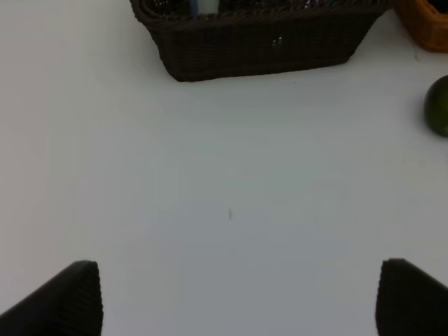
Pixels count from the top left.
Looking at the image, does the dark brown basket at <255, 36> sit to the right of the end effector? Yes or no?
Yes

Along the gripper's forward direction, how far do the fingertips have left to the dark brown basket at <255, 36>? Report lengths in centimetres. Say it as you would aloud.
Forty centimetres

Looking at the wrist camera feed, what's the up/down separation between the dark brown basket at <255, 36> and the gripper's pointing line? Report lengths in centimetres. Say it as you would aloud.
Up: three centimetres

